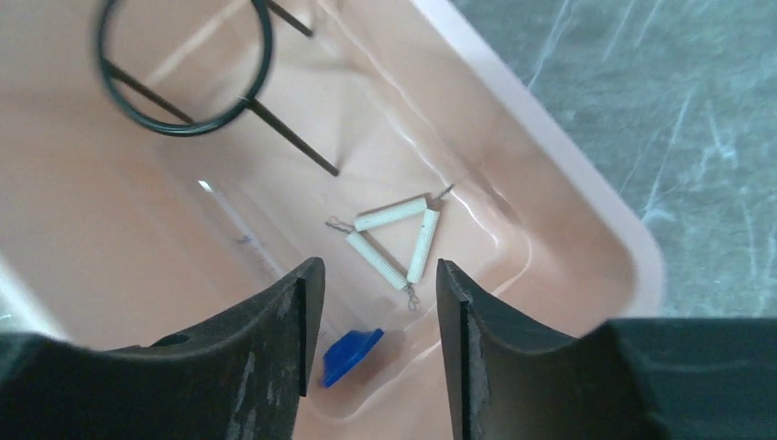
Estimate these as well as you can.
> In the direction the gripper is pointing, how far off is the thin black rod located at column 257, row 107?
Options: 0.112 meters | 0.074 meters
0.074 meters
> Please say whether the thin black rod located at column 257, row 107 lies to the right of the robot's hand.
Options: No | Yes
No
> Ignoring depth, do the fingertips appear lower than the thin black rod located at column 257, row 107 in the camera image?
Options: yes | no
yes
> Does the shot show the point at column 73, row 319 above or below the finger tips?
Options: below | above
below
